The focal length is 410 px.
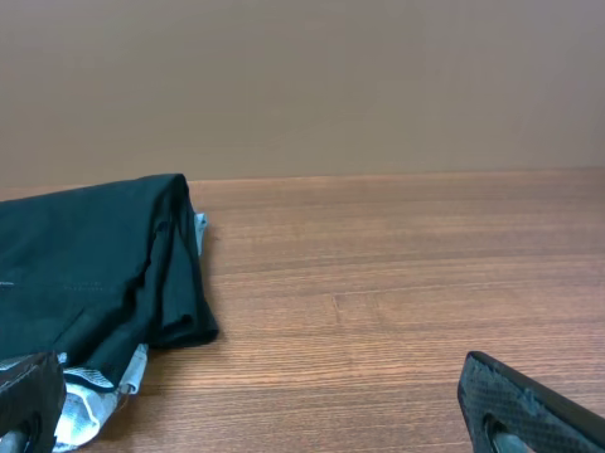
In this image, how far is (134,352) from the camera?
263 mm

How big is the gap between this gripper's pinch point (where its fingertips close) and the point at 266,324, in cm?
25.9

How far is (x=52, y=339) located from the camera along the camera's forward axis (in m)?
0.24

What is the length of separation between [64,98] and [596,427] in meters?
0.62

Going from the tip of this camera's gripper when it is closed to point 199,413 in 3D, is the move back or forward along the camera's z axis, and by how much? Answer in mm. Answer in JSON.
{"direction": "forward", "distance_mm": 176}

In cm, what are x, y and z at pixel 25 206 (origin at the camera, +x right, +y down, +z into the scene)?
(-29.2, -2.1, 40.4)

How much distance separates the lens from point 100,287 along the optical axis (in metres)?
0.29

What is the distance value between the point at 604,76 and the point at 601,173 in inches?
5.67

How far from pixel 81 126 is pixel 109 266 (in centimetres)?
32.7

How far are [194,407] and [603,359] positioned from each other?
1.008 feet

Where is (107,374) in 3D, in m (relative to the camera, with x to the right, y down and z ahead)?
(-0.118, 0.090, 0.237)

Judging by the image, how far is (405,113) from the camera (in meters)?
0.59

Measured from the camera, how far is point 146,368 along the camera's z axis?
30.0 cm

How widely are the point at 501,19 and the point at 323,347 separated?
47.9 centimetres

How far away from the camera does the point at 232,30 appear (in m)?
0.51

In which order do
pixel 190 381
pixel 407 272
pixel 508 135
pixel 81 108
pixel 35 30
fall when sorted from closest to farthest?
pixel 190 381 → pixel 407 272 → pixel 35 30 → pixel 81 108 → pixel 508 135

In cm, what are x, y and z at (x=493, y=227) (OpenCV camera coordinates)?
(22.3, 0.1, 50.2)

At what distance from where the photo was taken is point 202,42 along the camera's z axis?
0.51 metres

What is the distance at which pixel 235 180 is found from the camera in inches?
23.87

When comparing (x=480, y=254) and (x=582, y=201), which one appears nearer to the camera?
(x=480, y=254)

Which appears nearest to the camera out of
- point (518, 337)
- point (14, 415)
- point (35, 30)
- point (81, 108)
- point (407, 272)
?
point (14, 415)

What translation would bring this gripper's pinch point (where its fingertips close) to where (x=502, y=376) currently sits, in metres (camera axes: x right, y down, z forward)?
(0.049, -0.005, -0.011)

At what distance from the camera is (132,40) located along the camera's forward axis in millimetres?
499

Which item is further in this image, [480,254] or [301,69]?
[301,69]

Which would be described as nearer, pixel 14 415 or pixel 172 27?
pixel 14 415

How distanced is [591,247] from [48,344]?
0.53m

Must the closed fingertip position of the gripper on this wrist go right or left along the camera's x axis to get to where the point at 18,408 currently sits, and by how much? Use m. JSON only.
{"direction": "left", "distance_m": 0.044}
